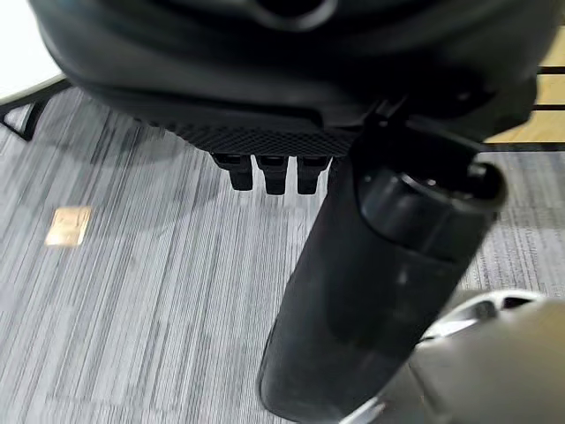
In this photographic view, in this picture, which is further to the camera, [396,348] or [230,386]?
[230,386]

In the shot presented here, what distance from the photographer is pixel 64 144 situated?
930 mm

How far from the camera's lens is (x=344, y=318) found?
0.066m

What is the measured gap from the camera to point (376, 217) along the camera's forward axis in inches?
2.11

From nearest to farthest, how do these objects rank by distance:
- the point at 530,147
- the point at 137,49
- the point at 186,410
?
the point at 137,49
the point at 186,410
the point at 530,147

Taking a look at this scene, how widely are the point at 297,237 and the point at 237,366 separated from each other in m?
0.326

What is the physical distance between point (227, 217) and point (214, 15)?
724mm

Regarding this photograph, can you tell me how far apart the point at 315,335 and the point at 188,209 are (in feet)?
2.512

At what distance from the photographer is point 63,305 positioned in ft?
2.332

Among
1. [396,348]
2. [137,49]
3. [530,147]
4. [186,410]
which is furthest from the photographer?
[530,147]

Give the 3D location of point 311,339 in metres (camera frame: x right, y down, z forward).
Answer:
(0.004, 0.033, 0.076)

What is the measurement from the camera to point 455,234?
5.0cm

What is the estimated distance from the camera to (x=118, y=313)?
68.1 cm

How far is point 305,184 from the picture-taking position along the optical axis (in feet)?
0.525

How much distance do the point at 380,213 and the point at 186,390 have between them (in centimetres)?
70.1

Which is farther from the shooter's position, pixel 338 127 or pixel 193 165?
pixel 193 165

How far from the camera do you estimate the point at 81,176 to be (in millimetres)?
867

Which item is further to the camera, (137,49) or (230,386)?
(230,386)

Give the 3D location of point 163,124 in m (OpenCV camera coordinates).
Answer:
(-0.033, -0.024, 0.066)

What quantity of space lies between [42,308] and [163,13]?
981mm

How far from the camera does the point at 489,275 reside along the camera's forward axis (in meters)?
0.597

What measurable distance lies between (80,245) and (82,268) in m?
0.072

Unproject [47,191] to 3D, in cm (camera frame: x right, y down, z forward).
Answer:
(-80.9, -10.8, 86.2)
